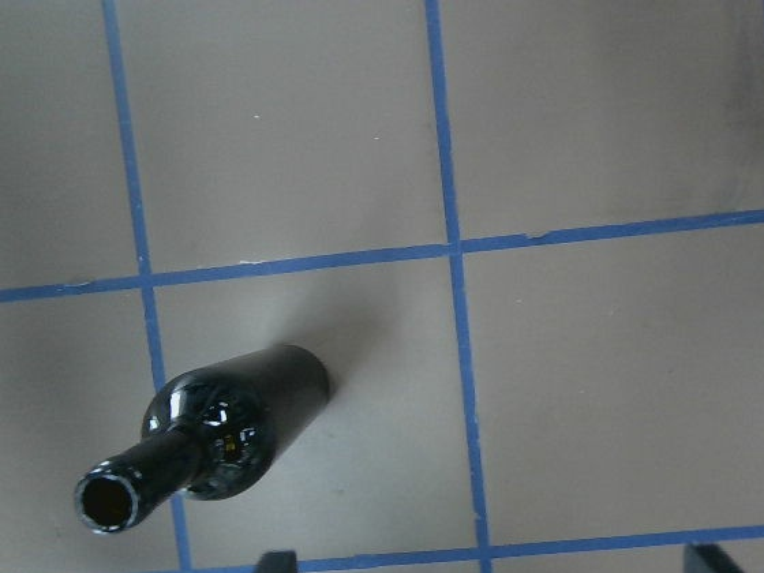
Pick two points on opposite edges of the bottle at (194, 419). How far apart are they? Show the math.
Physical size ≈ 6.8 cm
Endpoints: (181, 375), (219, 498)
Size in the image = √((219 − 181)² + (498 − 375)²) = 129 px
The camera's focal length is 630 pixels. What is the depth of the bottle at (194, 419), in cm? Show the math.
Distance = focal length × physical size / size in the image = 630 × 6.8 / 129 = 33.2 cm
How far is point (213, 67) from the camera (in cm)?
47.3
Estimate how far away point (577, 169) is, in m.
0.466
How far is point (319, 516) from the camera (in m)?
0.499
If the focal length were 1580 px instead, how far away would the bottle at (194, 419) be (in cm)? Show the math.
Distance = focal length × physical size / size in the image = 1580 × 6.8 / 129 = 83.3 cm
